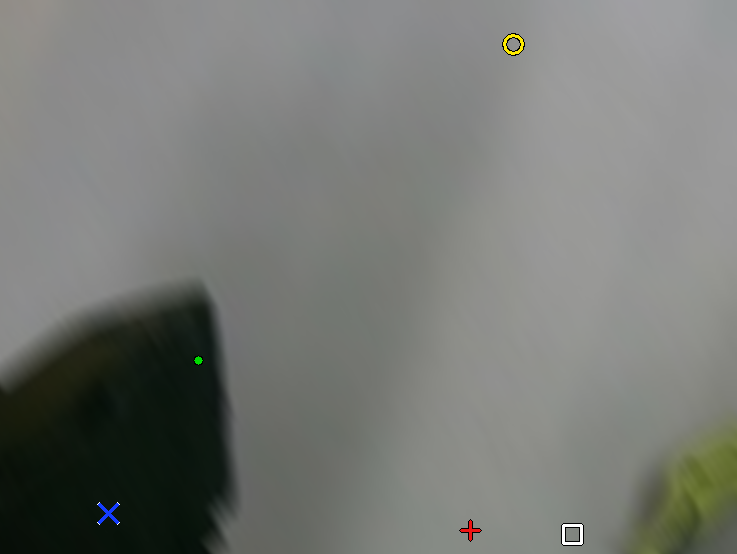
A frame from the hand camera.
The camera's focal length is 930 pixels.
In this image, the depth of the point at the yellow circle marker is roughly 190 mm.
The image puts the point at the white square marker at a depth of 157 mm.
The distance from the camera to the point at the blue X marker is 79 mm.
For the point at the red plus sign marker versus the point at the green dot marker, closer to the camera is the point at the green dot marker.
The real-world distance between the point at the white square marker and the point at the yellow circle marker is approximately 99 mm.
